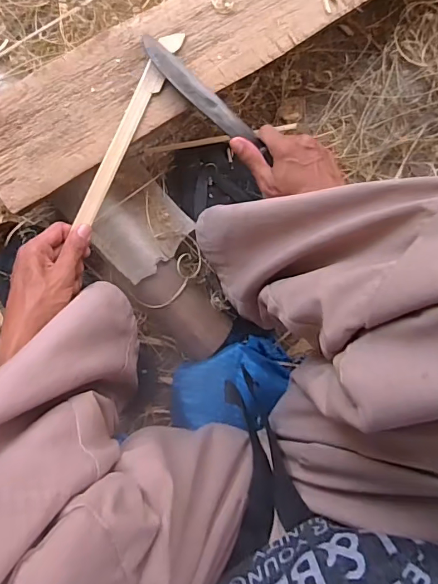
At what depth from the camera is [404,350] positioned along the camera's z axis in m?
0.218

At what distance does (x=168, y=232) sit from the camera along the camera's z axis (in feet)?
1.850

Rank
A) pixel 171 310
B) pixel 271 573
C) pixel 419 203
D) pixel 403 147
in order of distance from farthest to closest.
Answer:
pixel 403 147 → pixel 171 310 → pixel 271 573 → pixel 419 203

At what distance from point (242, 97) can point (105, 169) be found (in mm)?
238

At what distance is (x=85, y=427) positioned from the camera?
0.314 metres

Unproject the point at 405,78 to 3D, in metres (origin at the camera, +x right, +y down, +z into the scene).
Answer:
(0.261, -0.305, 0.607)

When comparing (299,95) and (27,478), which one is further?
(299,95)

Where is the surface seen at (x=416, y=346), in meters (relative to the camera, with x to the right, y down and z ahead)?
(0.083, 0.019, 0.212)

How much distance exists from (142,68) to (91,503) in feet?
1.385

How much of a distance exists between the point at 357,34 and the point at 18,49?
47.6 centimetres

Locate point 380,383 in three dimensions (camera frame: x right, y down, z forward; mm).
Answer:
(71, 37, 225)

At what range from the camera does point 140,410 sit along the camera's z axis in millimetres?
629

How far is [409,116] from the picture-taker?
616 millimetres

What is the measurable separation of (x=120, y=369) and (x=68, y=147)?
0.241m

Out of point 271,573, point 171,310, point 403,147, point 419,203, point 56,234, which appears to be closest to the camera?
point 419,203

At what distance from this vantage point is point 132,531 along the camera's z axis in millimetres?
234

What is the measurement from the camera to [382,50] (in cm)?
60.6

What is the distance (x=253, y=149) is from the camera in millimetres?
474

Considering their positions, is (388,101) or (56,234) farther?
(388,101)

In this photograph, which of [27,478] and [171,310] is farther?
[171,310]

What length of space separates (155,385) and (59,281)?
0.842 ft

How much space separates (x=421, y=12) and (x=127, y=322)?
57.5cm

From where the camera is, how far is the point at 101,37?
0.443 m
